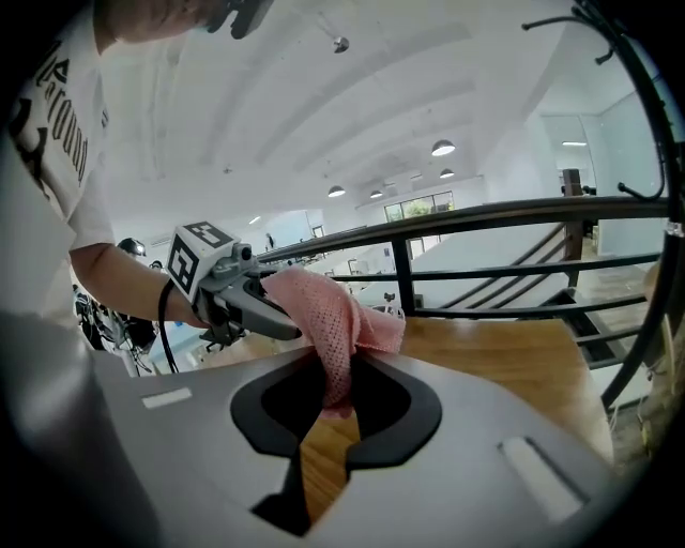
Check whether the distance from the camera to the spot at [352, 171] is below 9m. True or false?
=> true
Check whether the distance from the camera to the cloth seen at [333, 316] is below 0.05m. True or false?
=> false
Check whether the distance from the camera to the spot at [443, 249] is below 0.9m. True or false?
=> false
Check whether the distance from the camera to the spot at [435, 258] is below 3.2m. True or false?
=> true
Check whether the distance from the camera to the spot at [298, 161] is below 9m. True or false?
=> true
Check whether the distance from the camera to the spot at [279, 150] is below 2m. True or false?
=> false
